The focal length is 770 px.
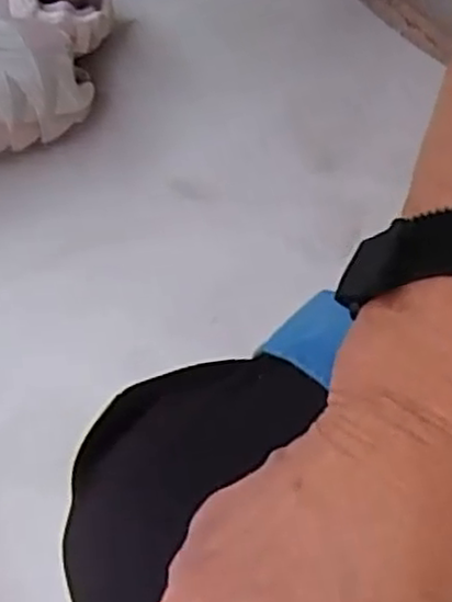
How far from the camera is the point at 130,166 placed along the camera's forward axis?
0.86m

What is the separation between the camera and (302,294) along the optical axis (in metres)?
0.81

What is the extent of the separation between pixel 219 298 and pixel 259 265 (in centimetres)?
5.5

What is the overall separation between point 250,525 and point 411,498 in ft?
0.14

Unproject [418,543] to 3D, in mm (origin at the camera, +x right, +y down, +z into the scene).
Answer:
(42, 52, 170)

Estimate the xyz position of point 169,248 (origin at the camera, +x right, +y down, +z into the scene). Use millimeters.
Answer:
(-60, -59, 837)

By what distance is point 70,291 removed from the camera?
820 mm

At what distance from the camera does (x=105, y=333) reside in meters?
0.80

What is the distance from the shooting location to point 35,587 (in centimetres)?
68.4

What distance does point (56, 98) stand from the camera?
0.80 metres

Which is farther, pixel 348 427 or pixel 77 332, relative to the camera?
pixel 77 332

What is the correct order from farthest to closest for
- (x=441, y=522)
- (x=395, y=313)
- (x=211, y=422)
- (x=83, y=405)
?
(x=83, y=405) → (x=211, y=422) → (x=395, y=313) → (x=441, y=522)

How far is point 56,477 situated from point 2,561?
0.08 meters

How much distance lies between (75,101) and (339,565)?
737 mm

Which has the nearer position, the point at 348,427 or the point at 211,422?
the point at 348,427

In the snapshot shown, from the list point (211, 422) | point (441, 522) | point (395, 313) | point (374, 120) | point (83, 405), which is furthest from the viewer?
point (374, 120)

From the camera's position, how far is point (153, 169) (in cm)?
86.0

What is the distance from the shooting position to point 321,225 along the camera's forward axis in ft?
2.72

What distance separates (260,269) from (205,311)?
7.3 cm

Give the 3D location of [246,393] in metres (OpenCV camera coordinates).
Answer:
(0.008, 0.034, 0.300)

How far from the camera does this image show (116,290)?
822 mm

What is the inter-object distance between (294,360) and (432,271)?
0.11m

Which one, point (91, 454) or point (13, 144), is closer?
point (91, 454)
